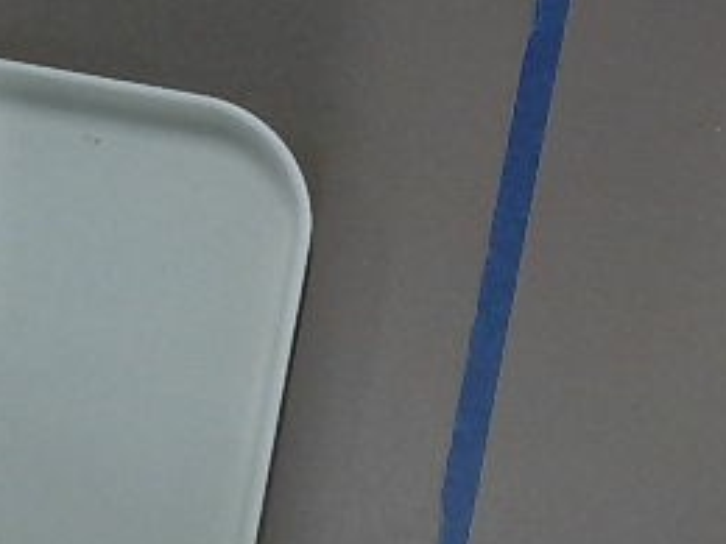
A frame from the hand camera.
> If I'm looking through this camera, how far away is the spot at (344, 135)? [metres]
Estimated at 0.367 metres.
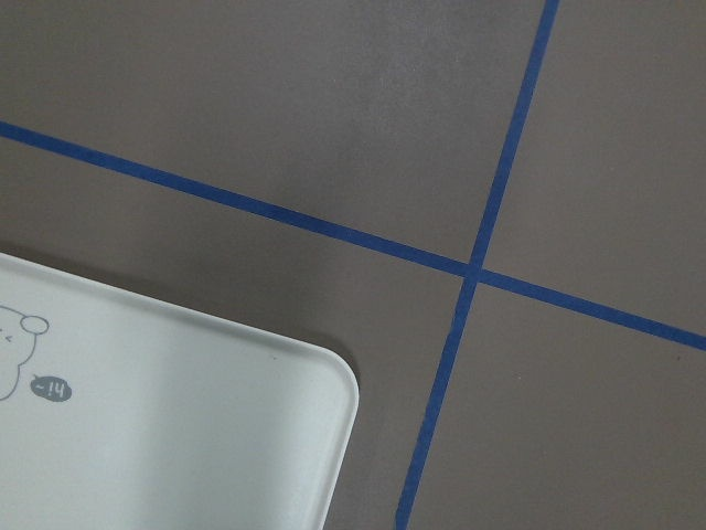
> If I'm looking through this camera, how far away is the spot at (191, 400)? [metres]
Estimated at 0.352 metres.
